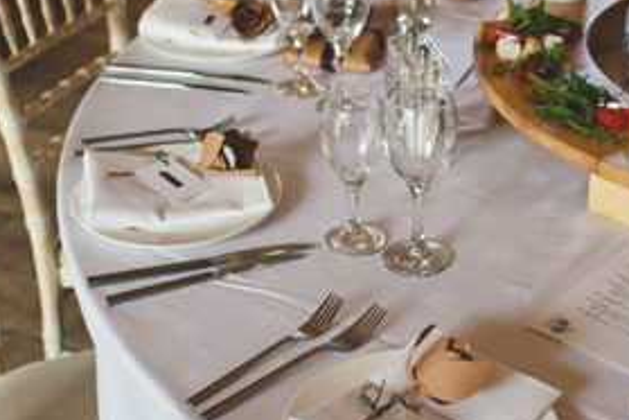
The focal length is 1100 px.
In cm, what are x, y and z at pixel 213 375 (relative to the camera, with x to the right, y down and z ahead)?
(-10, 16, 112)

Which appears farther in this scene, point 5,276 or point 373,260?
point 5,276

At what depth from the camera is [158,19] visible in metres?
1.79

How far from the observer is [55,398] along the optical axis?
149 cm

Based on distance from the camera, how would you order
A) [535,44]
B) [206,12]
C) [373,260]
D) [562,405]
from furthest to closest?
1. [206,12]
2. [535,44]
3. [373,260]
4. [562,405]

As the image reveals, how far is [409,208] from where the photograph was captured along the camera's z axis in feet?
4.52

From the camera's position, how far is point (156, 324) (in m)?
1.19

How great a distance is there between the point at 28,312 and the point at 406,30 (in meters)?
1.16

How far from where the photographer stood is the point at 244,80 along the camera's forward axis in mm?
1695

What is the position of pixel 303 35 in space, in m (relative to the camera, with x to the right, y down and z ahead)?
(-0.02, -0.27, 1.67)

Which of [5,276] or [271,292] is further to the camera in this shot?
[5,276]

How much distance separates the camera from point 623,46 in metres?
1.75

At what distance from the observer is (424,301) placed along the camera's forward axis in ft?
3.99

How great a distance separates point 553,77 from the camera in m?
1.48

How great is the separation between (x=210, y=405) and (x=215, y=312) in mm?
147

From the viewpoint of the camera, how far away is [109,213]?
52.4 inches

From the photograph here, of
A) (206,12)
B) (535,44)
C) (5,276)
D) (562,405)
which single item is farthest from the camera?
(5,276)

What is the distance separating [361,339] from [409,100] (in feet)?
0.85

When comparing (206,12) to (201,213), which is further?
(206,12)

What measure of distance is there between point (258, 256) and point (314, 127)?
13.1 inches

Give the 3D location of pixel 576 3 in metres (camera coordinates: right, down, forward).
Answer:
(0.41, -0.32, 1.71)

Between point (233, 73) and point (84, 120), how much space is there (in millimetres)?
262

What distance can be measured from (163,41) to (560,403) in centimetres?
97
